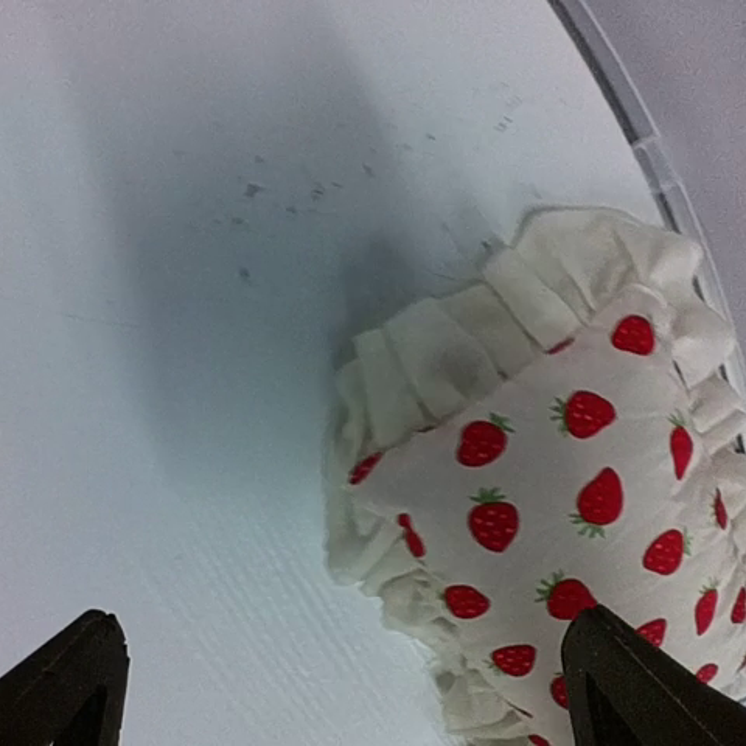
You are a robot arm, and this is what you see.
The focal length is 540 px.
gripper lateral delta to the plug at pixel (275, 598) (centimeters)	Not found.
